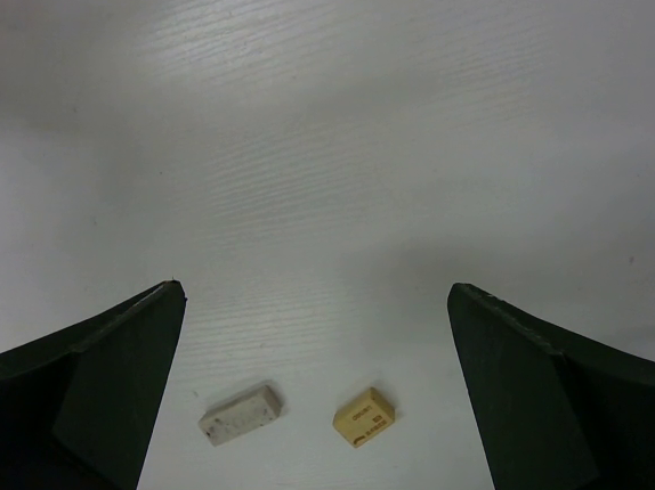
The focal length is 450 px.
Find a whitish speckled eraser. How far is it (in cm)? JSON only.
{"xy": [255, 408], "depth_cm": 28.1}
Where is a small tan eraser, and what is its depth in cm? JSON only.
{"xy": [366, 416], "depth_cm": 26.6}
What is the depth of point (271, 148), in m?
0.246
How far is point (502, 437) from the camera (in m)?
0.106
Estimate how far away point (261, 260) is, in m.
0.264
